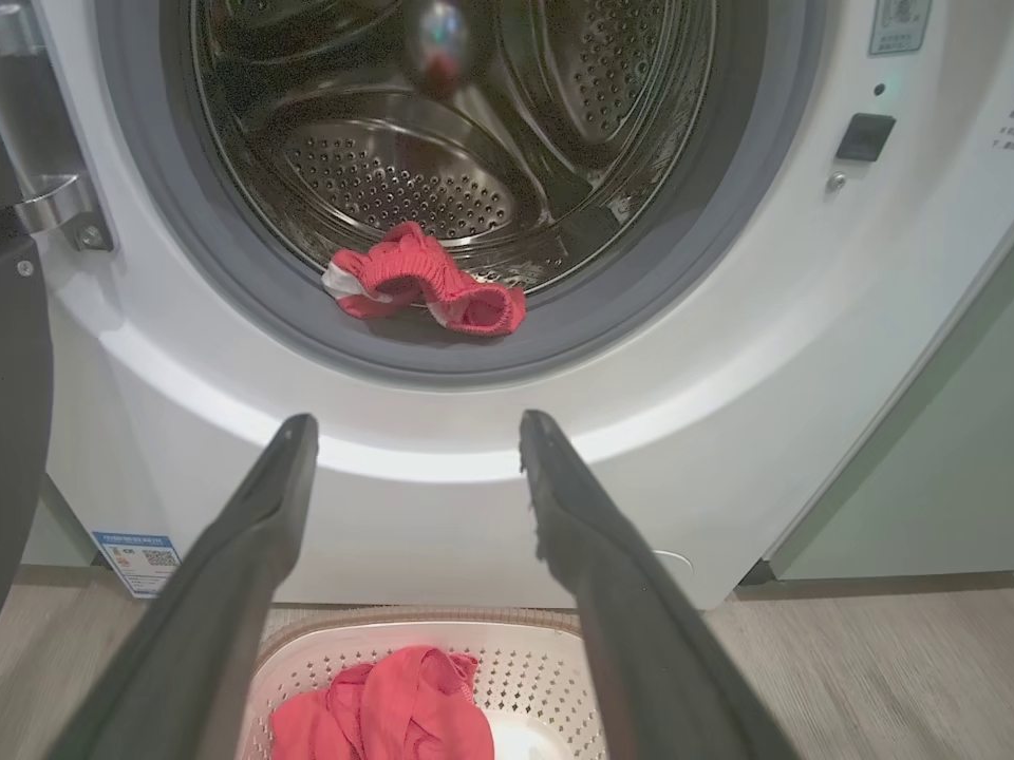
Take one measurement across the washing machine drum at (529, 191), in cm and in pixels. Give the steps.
Real size ≈ 32.4 cm
Opposite edges: (152, 191), (764, 191)
Size in the image = 764 − 152 = 612 px
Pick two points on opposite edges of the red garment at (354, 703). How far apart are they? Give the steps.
Real size ≈ 15.0 cm
Opposite edges: (284, 703), (473, 703)
Size in the image = 473 − 284 = 189 px
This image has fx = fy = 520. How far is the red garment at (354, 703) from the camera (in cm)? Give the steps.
Distance from the camera = focal length × real size / size in the image = 520 × 15.0 / 189 = 41.3 cm
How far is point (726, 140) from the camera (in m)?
0.27
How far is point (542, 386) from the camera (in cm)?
36.3
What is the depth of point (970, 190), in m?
0.25
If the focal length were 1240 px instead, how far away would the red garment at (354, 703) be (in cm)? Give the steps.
Distance from the camera = focal length × real size / size in the image = 1240 × 15.0 / 189 = 98.4 cm
